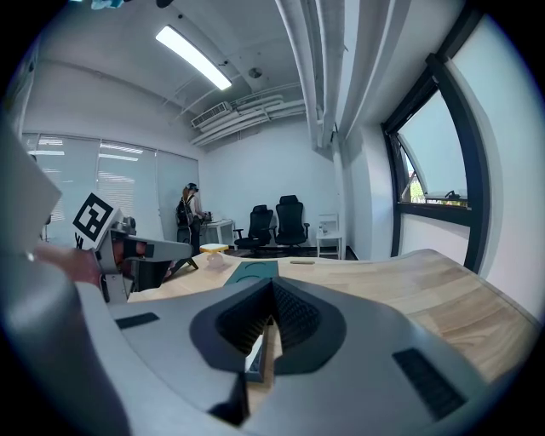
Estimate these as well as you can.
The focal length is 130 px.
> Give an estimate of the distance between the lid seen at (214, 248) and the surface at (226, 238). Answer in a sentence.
The lid seen at (214, 248) and the surface at (226, 238) are 2.6 m apart.
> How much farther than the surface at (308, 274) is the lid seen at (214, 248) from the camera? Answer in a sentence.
Seen from the camera, the lid seen at (214, 248) lies further off than the surface at (308, 274) by about 0.1 m.
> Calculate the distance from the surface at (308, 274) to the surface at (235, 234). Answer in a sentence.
Taking depth into account, the surface at (308, 274) and the surface at (235, 234) are 2.6 m apart.
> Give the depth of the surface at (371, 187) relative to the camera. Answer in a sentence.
Seen from the camera, the surface at (371, 187) lies at a depth of 1.1 m.
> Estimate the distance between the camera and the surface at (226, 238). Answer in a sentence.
The surface at (226, 238) lies at roughly 3.1 m from the camera.
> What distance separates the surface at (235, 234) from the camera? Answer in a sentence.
Along the camera's viewing axis, the surface at (235, 234) is 2.9 m out.
